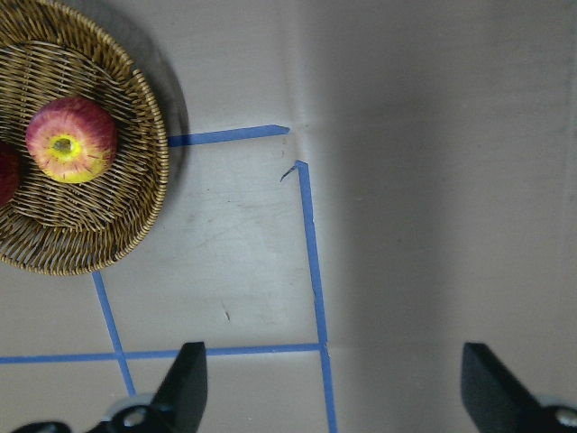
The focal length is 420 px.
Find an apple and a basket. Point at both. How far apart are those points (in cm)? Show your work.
Apple: pixel (70, 134), depth ~ 33.8 cm
Basket: pixel (60, 229), depth ~ 42.3 cm
Difference across the image ~ 9.7 cm
Depth difference = 42.3 - 33.8 = 8.5 cm
Total distance = sqrt(difference across the image**2 + depth difference**2) = sqrt(9.7**2 + 8.5**2) = 12.9 cm
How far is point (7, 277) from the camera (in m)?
0.457
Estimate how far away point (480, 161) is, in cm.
37.8
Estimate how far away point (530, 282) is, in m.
0.415
